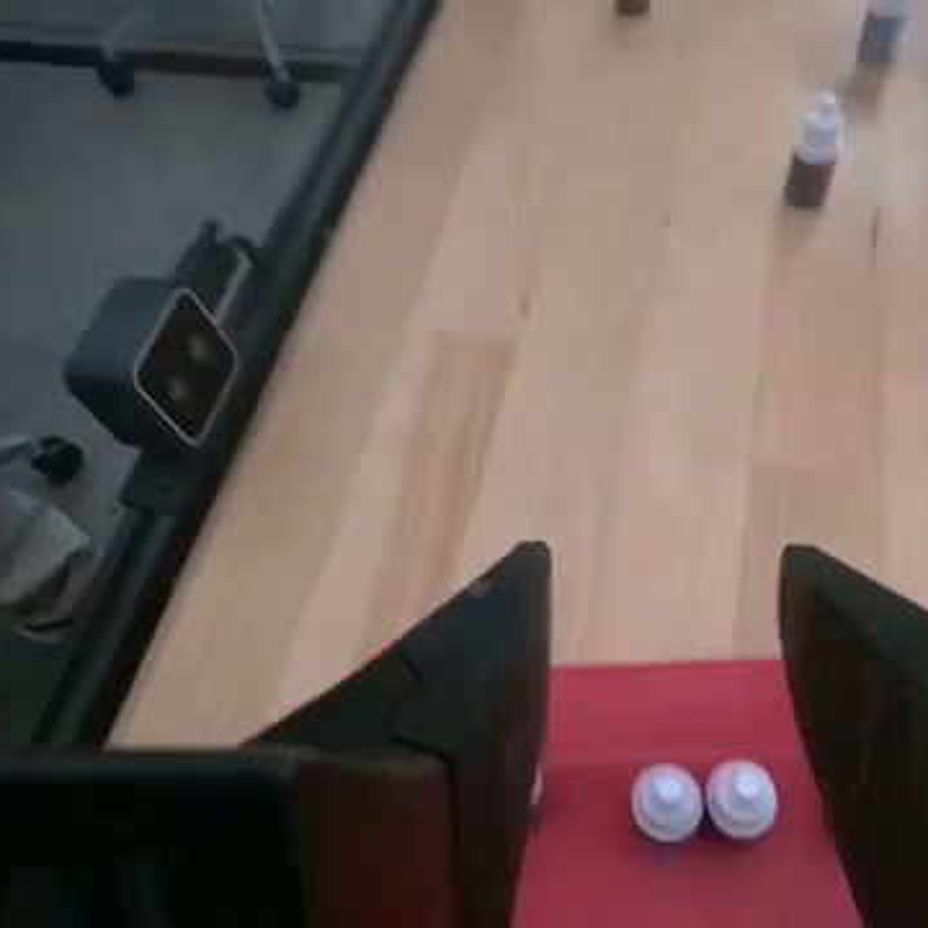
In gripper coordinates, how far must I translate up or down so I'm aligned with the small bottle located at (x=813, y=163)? up: 50 millimetres
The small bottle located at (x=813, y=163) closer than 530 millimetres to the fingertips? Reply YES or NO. YES
